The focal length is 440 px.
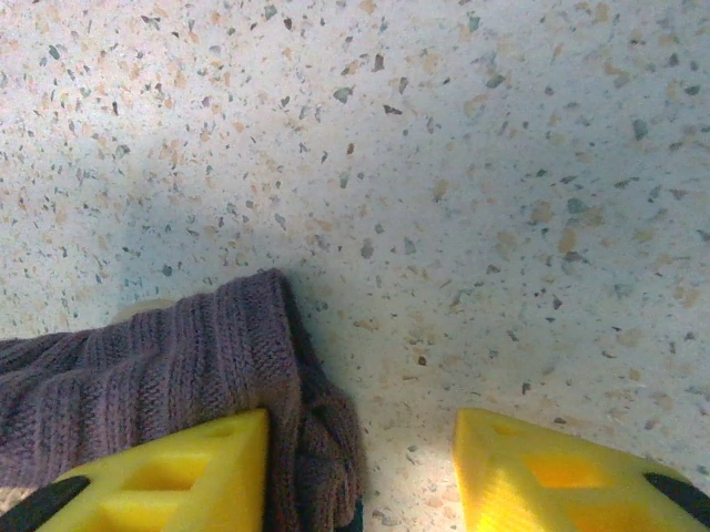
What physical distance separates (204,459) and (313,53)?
0.084m

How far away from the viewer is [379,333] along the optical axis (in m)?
0.100

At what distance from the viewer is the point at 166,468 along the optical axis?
0.072 meters

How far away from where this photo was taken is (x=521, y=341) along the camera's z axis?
88 mm

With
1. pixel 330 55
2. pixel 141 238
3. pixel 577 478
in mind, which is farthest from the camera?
pixel 141 238

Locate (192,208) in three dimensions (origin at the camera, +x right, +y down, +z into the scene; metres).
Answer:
(-0.044, -0.017, 0.117)

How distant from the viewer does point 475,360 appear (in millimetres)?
92

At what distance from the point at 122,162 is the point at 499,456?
0.123 metres

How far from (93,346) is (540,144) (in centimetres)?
10.7

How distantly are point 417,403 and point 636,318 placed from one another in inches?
1.88

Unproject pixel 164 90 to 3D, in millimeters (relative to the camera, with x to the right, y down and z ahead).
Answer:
(-51, -48, 114)

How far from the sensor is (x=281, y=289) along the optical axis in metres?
0.100

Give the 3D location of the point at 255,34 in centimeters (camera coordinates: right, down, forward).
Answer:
(-2.4, -5.5, 10.1)

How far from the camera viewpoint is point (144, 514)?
59mm

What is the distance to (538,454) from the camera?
71 millimetres

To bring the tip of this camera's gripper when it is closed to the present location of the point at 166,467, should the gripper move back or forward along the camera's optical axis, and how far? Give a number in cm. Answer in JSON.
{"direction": "back", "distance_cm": 2.1}

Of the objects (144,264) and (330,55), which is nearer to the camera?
(330,55)

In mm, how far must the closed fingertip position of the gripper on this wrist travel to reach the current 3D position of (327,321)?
27

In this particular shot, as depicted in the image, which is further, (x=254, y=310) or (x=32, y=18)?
(x=32, y=18)

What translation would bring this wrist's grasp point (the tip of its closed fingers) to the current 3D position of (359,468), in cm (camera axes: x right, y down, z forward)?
(-0.1, 1.5, 1.5)

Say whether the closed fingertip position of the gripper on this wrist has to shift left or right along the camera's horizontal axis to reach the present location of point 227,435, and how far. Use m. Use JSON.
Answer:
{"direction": "left", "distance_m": 0.025}

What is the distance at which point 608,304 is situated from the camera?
0.080 meters

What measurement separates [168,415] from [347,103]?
0.074m

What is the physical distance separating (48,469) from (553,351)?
10.0cm

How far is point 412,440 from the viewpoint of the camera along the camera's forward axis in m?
0.101

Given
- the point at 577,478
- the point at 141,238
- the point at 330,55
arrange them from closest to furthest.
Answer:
the point at 577,478
the point at 330,55
the point at 141,238
